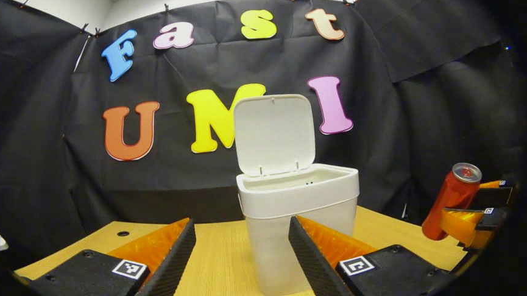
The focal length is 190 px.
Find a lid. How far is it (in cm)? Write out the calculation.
Location: (273, 117)
Edge pixels: (235, 137), (313, 131)
Apparent size = √((313 - 235)² + (137 - 131)²) = 78 px
Actual size ≈ 18.0 cm
Depth = focal length × actual size / apparent size = 190 × 18.0 / 78 = 43.8 cm
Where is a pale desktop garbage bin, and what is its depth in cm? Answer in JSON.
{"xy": [317, 200], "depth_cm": 22.7}
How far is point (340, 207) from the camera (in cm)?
23.2
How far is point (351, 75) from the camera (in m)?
0.792
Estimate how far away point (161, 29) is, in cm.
85.4
